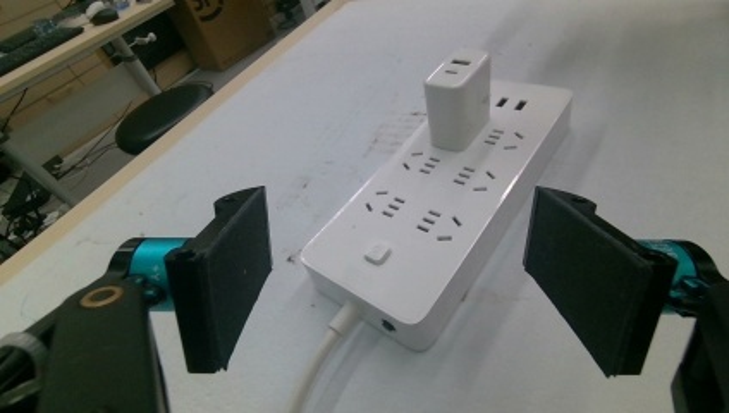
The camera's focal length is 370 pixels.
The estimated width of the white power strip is 8.8 cm.
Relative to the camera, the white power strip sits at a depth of 20.4 cm.
